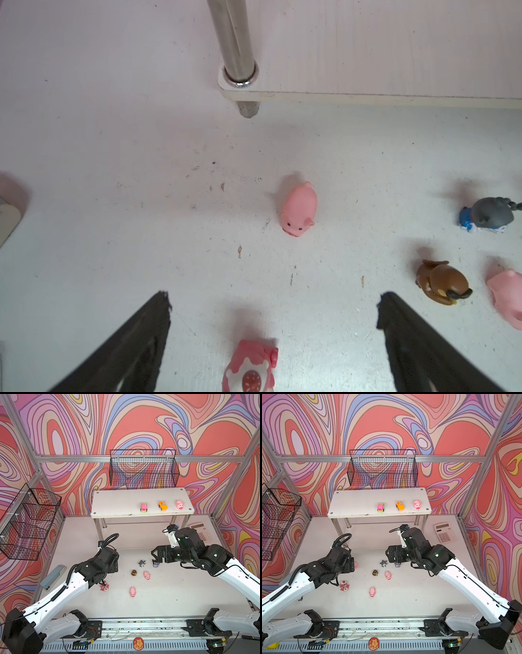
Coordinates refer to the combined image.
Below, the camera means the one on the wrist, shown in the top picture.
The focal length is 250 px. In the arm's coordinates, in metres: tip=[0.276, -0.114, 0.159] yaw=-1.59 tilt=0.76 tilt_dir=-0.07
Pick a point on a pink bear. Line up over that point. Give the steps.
Pink bear: pixel (250, 369)
Going straight down, the gripper lands at: (267, 270)
Error right in the picture ≈ -0.013 m
Error up in the picture ≈ -0.059 m
Picture right, in the arm's axes = (cos(yaw), sin(yaw)) = (cos(-1.59), sin(-1.59)) = (-0.019, -1.000)
Picture up, in the arm's axes = (-sin(yaw), cos(yaw)) = (1.000, -0.019)
Move = error right × picture right + error up × picture up = -0.013 × (-0.019, -1.000) + (-0.059) × (1.000, -0.019) = (-0.059, 0.014) m
Goal = tip + move = (0.276, -0.114) + (-0.059, 0.014) = (0.217, -0.100) m
Length of the move = √((-0.059)² + 0.014²) = 0.061 m
Lined up before moving (within 0.02 m)? 0.061 ≥ 0.02, so no
